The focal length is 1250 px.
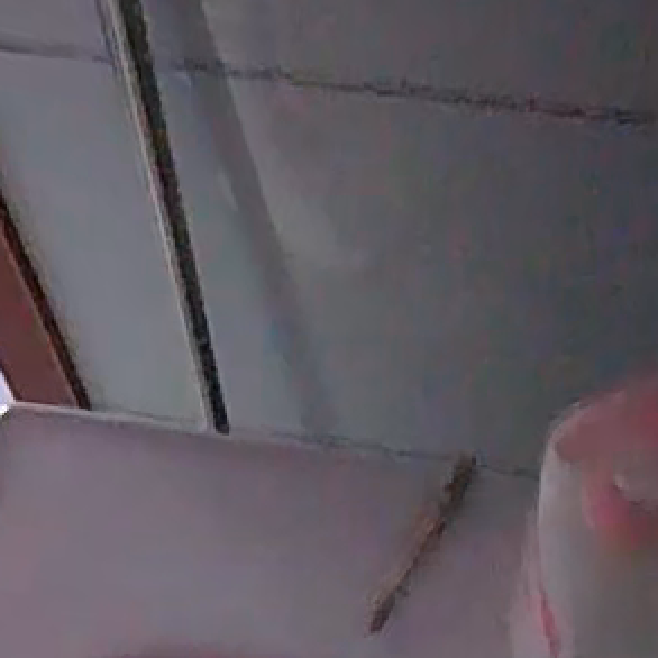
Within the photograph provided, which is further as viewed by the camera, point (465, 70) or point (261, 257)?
point (261, 257)

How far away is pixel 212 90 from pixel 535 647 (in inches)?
17.44

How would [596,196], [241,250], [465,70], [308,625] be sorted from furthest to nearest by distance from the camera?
[241,250], [596,196], [465,70], [308,625]

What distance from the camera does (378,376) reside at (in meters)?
1.01

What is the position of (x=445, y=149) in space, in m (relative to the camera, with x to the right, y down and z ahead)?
(0.073, -0.111, 0.798)

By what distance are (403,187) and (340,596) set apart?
0.39 metres

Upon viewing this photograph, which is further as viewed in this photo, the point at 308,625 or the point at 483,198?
the point at 483,198

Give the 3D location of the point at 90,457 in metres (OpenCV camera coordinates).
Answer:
(-0.104, 0.056, 0.547)

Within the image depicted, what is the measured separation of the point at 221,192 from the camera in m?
0.88

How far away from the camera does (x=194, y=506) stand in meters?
0.53

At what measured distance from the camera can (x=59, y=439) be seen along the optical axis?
551mm

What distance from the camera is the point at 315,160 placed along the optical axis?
0.82m

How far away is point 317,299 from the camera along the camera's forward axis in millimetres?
951

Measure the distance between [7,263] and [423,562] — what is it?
522 millimetres

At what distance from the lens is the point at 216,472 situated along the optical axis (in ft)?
1.75

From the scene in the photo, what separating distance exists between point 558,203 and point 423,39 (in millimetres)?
184

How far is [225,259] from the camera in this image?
3.070 ft

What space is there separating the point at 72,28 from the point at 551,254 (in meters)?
0.36

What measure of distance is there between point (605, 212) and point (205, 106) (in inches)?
10.58

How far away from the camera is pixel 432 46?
702 mm

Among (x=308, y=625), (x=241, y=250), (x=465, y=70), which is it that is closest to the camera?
(x=308, y=625)

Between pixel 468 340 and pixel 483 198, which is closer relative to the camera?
pixel 483 198

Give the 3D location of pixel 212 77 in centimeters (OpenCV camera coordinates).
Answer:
(-6.9, -14.7, 76.6)
